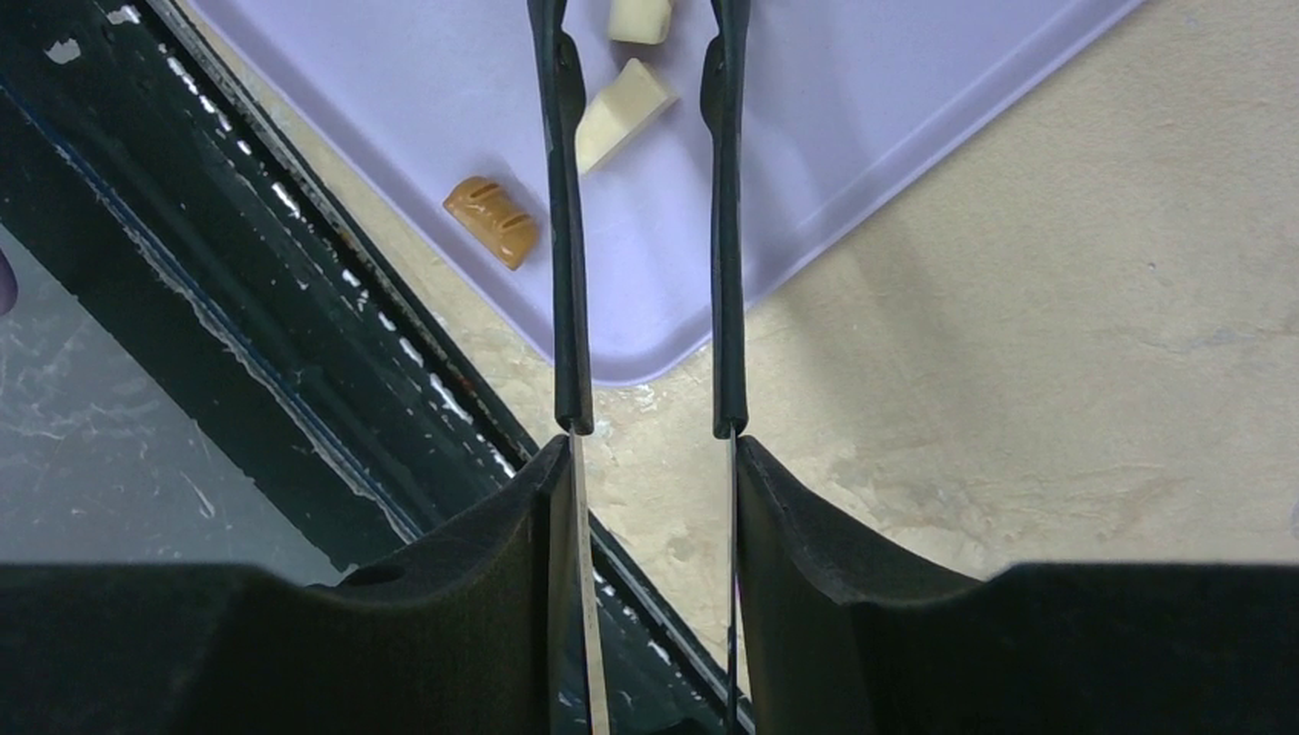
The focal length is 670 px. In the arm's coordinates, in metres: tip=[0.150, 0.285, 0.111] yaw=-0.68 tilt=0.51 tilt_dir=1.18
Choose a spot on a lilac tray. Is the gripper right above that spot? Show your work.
Lilac tray: at (881, 75)
Going straight down, the gripper lands at: (700, 313)
Gap right in the image ≈ 0.052 m
Gap up in the image ≈ 0.078 m
Image right, in the arm's axes = (cos(yaw), sin(yaw)) = (cos(-0.68), sin(-0.68)) = (0.778, -0.629)
Image up, in the arm's axes = (-sin(yaw), cos(yaw)) = (0.629, 0.778)
Move = gap right * image right + gap up * image up = 0.052 * (0.778, -0.629) + 0.078 * (0.629, 0.778) = (0.090, 0.028) m
Target = tip + move = (0.150, 0.285) + (0.090, 0.028) = (0.240, 0.313) m
Length of the move = sqrt(0.090^2 + 0.028^2) = 0.094 m
Lined up (within 0.02 m)? 0.094 >= 0.02, so no
